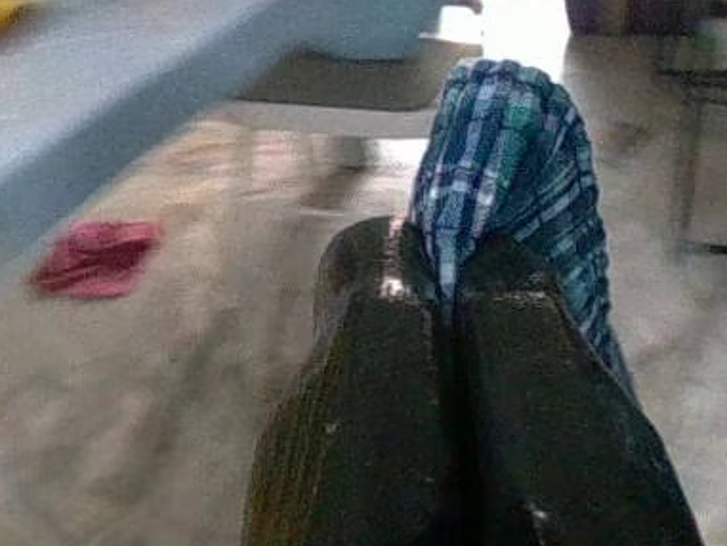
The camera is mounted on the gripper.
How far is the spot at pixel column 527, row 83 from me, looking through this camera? 9.4 cm
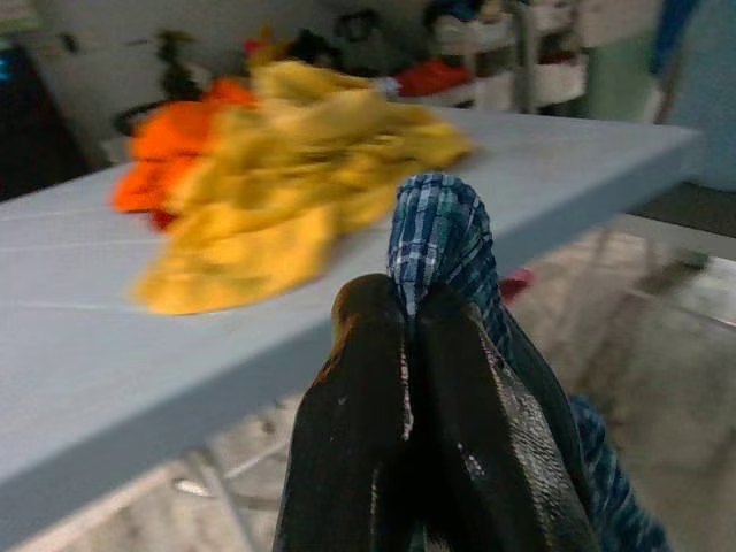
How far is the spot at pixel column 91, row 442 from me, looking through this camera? 23.1 cm
